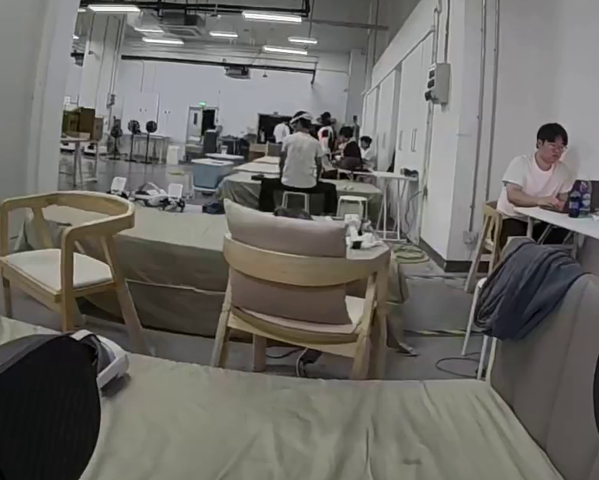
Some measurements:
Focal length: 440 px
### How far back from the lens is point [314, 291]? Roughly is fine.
1.4 meters from the camera.

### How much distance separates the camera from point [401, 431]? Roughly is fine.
0.9 meters.

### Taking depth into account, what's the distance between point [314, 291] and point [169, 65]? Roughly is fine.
Roughly 7.2 meters in a straight line.

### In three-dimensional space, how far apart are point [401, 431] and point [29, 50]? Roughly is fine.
Roughly 3.6 meters in a straight line.

